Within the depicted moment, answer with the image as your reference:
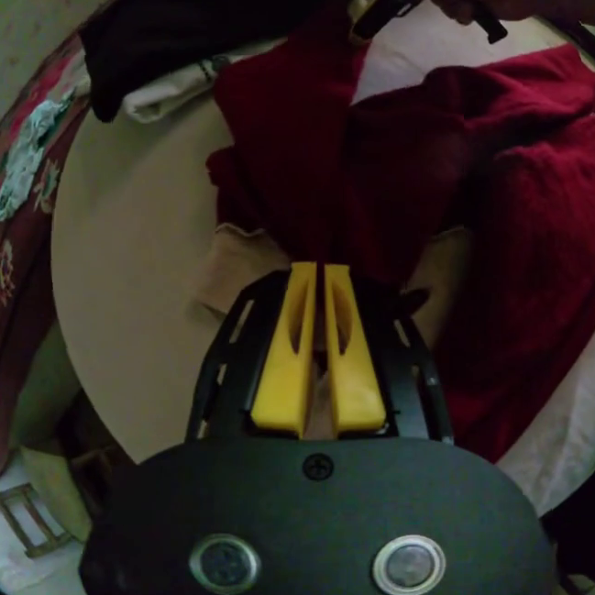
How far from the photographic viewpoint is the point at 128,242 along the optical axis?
0.747 feet

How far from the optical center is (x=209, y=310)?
20.3 cm

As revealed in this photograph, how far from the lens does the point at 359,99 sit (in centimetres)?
19.4

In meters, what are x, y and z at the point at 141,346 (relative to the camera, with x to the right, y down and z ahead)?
(-0.144, 0.048, 0.215)

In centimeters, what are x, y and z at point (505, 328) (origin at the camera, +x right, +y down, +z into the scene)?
(12.9, 2.4, 12.8)

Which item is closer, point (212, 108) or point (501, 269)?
point (501, 269)

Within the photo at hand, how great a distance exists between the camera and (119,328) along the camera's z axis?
0.728 feet

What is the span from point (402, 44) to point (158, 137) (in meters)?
0.311

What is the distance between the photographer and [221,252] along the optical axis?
0.627 ft

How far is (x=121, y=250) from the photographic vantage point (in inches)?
9.01

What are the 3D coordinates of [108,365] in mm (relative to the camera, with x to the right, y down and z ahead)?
(-194, 74, 222)

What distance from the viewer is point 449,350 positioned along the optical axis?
15.0 centimetres

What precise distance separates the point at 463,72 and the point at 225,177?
8.93 inches

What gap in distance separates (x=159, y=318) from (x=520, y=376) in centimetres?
28.5

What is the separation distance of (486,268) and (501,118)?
0.400ft

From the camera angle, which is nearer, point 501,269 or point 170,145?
point 501,269

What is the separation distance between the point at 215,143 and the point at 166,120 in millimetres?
95

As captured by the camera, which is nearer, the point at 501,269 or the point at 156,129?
the point at 501,269

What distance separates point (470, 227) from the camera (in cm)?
16.4

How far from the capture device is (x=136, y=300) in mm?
220

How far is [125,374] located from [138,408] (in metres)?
0.035
